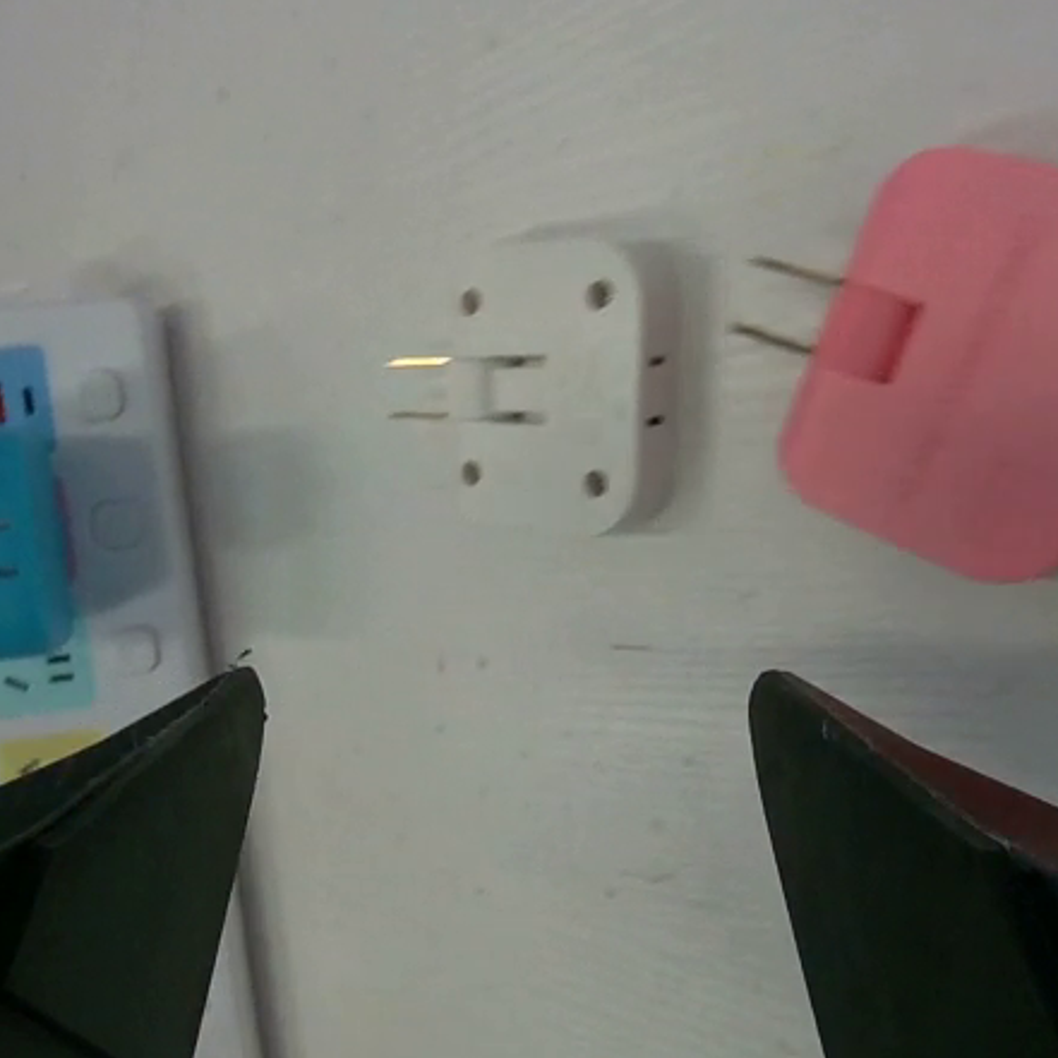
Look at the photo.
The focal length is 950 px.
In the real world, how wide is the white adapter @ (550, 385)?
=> 6.3 centimetres
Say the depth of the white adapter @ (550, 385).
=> 20.9 centimetres
